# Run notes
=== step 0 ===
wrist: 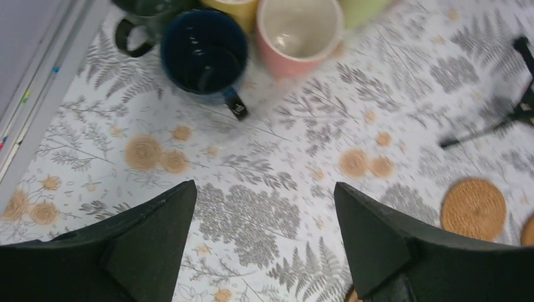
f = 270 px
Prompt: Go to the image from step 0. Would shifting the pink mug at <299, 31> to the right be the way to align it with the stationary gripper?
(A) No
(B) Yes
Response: (A) No

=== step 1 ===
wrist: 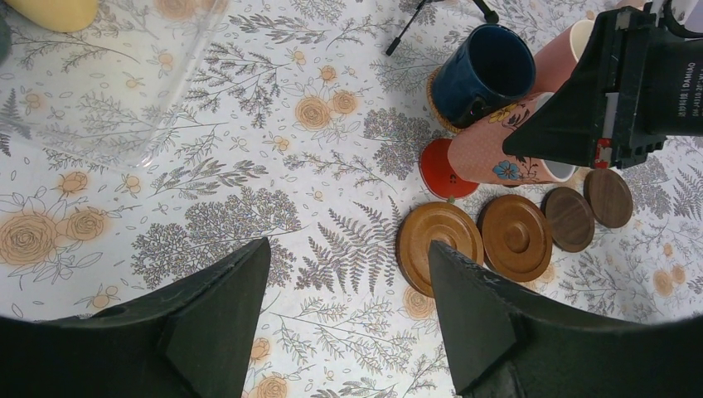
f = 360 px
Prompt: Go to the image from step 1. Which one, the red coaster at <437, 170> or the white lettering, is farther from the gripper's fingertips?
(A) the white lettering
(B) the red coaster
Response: (B) the red coaster

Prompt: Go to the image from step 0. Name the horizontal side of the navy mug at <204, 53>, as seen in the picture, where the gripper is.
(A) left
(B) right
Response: (B) right

